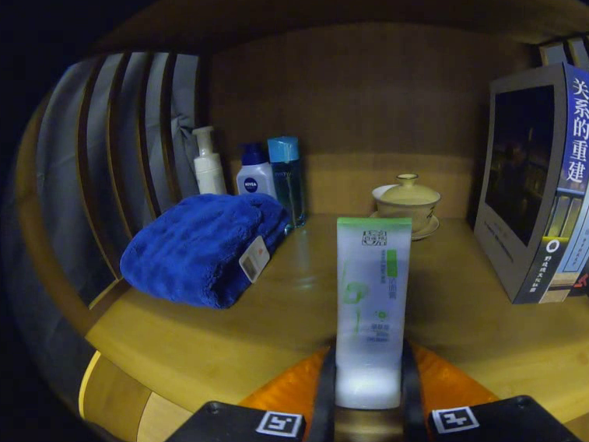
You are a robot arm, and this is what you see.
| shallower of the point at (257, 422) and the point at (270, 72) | the point at (257, 422) |
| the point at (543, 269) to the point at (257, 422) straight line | 22.4 cm |
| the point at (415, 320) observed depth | 16.9 cm |
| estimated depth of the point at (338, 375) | 10.5 cm |
